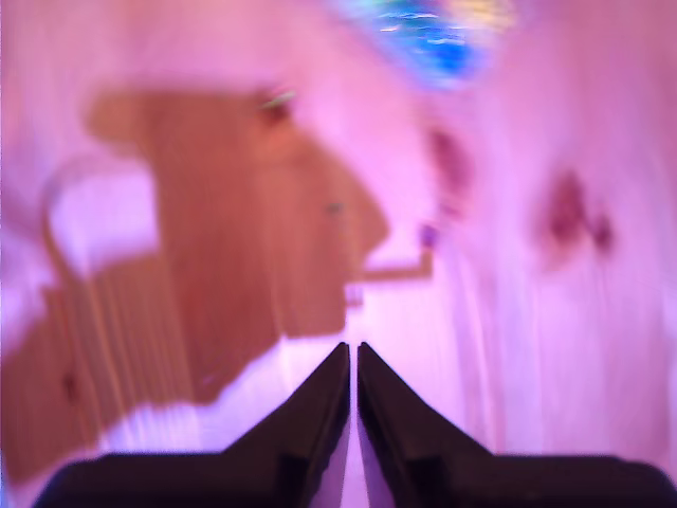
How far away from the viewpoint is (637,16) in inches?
11.33

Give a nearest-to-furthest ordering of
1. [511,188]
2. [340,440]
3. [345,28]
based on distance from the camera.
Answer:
1. [340,440]
2. [345,28]
3. [511,188]

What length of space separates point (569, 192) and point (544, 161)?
0.024 m

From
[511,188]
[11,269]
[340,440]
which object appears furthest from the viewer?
[511,188]

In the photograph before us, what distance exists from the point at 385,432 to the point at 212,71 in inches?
8.13

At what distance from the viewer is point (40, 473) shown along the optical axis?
22.0 centimetres

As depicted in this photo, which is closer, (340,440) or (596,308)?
(340,440)

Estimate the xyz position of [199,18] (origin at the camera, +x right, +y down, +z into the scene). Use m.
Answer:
(-0.071, -0.116, 0.235)

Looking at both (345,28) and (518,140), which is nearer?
(345,28)

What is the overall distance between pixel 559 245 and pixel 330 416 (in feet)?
0.753

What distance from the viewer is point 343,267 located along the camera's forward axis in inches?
9.87

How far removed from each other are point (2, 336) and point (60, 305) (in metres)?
0.028

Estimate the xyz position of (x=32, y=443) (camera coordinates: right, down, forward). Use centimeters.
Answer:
(-14.4, 8.6, 21.9)

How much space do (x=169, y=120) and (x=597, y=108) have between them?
239 mm

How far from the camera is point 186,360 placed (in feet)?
0.767

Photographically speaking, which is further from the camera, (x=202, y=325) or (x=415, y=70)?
(x=415, y=70)

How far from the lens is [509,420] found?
0.901 ft

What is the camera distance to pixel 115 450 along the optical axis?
228 mm

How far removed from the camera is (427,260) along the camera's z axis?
0.261 m

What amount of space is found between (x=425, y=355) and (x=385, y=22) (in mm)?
176

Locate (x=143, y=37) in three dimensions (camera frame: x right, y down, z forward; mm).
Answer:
(-96, -104, 229)

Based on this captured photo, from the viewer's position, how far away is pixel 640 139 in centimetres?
28.9

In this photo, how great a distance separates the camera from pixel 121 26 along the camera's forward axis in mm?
227
